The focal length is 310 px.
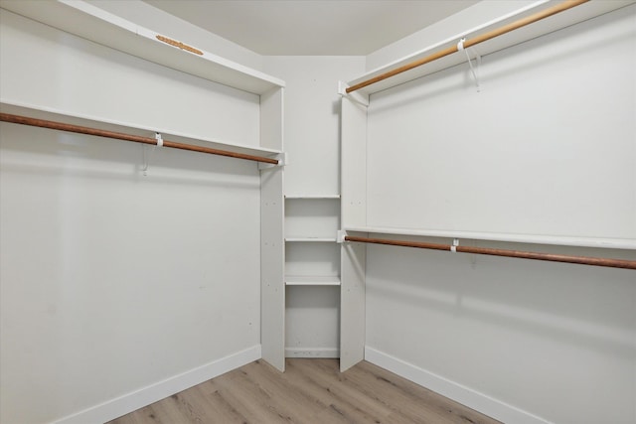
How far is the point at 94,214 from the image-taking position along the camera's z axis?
5.57 ft

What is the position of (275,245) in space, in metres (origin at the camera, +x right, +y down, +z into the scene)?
(-0.32, 0.26, 2.32)

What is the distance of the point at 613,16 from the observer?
140 centimetres

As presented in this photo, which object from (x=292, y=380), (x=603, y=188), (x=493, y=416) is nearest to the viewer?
(x=603, y=188)

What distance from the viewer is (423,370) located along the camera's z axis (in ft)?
6.90

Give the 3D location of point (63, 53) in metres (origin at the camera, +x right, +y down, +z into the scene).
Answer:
(-1.33, -0.83, 1.60)

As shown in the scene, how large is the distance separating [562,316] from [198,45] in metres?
2.77

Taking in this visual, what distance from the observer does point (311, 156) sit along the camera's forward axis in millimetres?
2496

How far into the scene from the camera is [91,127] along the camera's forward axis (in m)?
1.62

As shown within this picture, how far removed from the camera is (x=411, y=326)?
2.19 m

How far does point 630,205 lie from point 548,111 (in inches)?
22.6

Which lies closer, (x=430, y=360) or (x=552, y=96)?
(x=552, y=96)

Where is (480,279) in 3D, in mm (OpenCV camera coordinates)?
(978, 407, 1840)

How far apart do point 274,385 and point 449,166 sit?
74.4 inches

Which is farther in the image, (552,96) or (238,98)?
(238,98)

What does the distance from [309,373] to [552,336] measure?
1.54 meters

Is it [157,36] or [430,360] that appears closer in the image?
[157,36]

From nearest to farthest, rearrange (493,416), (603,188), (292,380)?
1. (603,188)
2. (493,416)
3. (292,380)

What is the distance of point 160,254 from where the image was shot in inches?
76.9

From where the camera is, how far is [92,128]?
160 cm

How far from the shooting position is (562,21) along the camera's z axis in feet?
4.84

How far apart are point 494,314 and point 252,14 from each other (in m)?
2.39

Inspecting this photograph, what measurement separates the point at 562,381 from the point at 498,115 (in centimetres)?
145
